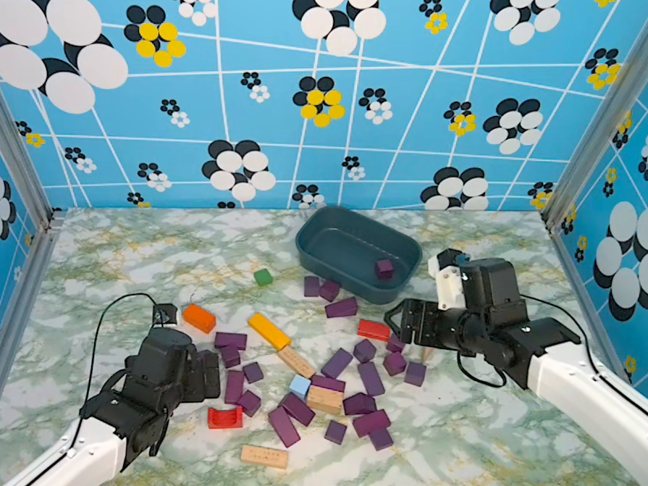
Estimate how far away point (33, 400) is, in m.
0.946
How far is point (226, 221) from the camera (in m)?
1.224
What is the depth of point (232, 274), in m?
1.123
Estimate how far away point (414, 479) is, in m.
0.859
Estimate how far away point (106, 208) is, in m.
1.247
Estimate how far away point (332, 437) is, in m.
0.894
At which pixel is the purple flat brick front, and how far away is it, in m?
(363, 424), 0.917 m
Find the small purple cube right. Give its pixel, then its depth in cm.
(380, 438), 89.4 cm
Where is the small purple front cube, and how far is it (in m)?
(334, 433), 0.899 m
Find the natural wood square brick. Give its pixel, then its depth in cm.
(319, 399), 91.8 cm
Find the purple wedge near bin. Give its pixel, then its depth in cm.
(347, 306), 107.1 cm
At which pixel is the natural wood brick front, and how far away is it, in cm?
(256, 454), 87.1 cm
